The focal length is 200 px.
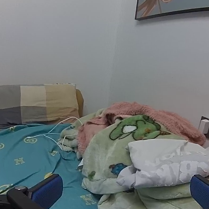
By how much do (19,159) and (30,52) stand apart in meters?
0.866

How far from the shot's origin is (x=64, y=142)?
3.325ft

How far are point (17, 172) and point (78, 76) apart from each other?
0.993m

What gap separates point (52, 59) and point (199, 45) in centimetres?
103.2

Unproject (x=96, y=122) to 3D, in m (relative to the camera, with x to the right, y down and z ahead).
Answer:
(-0.034, 0.078, 0.880)

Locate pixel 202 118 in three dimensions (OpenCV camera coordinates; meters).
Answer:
(0.442, 0.057, 0.823)

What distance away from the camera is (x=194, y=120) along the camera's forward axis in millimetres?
884

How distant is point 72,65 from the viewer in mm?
1522

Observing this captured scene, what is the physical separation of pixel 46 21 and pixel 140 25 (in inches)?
27.12

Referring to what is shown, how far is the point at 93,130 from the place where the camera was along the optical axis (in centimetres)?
84.3

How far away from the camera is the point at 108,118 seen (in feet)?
2.755

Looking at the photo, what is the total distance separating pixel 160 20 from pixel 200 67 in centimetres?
44.1

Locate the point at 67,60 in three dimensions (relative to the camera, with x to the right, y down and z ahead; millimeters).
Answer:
(-284, -345, 1497)

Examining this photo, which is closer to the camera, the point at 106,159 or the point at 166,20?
the point at 106,159

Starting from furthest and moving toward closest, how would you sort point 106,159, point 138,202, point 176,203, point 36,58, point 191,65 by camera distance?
point 36,58 → point 191,65 → point 106,159 → point 138,202 → point 176,203

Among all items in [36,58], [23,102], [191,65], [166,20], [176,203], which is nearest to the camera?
[176,203]

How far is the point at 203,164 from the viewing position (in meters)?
0.394

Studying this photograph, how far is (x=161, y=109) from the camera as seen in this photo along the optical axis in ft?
3.636

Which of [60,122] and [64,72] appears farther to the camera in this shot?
[64,72]

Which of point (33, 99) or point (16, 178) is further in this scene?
point (33, 99)

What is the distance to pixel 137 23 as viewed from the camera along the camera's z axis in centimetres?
133.5

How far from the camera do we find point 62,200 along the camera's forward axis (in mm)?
582

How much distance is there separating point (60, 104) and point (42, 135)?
0.306 metres
